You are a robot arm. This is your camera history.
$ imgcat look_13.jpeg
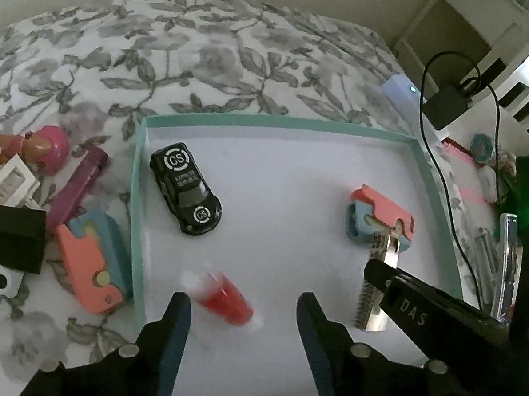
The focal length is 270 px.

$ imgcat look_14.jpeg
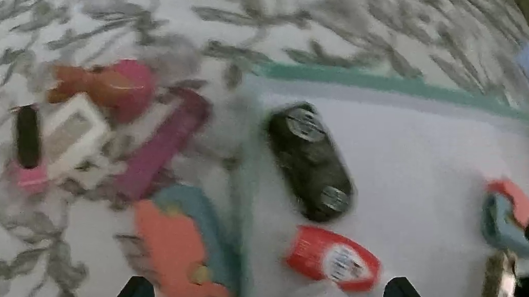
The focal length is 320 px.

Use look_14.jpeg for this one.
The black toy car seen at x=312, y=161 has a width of 34 mm.
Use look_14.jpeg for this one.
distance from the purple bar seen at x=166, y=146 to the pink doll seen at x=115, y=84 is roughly 49 mm
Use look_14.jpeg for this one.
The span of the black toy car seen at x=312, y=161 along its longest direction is 68 mm.
